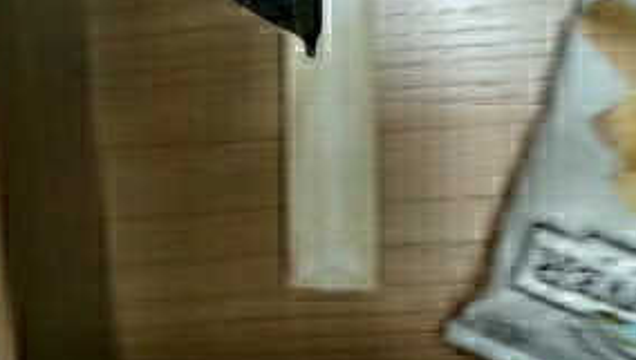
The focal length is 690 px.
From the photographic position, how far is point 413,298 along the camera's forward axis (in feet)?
0.913

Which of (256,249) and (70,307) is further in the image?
(256,249)

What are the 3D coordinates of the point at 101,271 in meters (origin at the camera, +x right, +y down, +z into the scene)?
(-0.086, 0.037, 0.281)

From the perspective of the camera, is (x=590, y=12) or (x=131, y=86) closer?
(x=590, y=12)

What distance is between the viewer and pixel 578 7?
0.850ft

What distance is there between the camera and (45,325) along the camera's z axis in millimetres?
231

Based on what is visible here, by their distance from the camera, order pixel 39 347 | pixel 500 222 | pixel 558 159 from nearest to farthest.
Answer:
pixel 39 347 < pixel 558 159 < pixel 500 222

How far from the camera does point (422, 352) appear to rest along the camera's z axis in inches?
10.97

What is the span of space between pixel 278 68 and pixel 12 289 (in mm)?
128

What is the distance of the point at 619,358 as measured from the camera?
24.6 centimetres

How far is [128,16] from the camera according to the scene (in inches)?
11.17

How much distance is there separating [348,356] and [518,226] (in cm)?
8.7

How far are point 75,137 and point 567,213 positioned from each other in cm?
18.4

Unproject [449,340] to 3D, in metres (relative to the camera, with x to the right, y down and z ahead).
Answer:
(0.053, 0.065, 0.277)

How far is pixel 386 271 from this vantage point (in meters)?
0.279

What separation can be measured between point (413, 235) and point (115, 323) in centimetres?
12.7

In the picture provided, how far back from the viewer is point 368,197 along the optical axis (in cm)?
24.7

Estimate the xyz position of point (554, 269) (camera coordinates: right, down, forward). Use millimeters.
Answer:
(85, 32, 245)

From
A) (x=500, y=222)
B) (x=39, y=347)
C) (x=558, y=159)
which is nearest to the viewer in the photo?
(x=39, y=347)

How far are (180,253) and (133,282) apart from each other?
2.3 centimetres

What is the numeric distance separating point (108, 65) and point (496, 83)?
156 mm

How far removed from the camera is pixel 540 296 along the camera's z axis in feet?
0.810

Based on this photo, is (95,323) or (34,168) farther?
(95,323)
